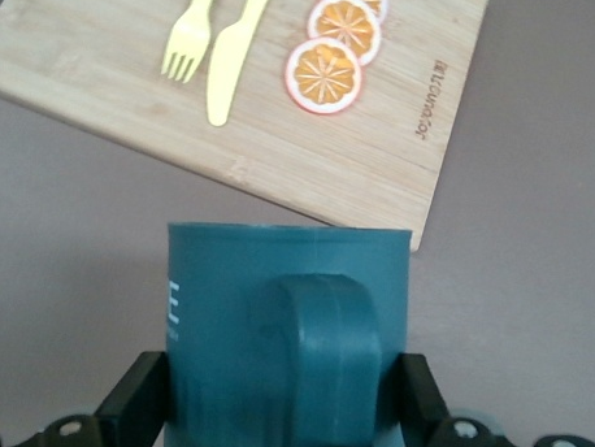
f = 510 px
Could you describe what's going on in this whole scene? A gripper with black fingers is holding a teal mug with its handle facing the camera. Beyond it, on a plain grey surface, lies a light wooden board with a yellow fork, a yellow knife and round orange-slice shapes on it.
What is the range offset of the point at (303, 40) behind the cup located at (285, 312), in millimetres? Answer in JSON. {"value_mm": 251}
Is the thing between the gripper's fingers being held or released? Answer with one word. Held
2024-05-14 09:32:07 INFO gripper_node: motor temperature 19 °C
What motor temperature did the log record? The log recorded a motor temperature of 19 °C.
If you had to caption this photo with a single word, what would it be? Kitchenware
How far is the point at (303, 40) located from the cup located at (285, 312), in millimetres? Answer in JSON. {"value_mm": 295}
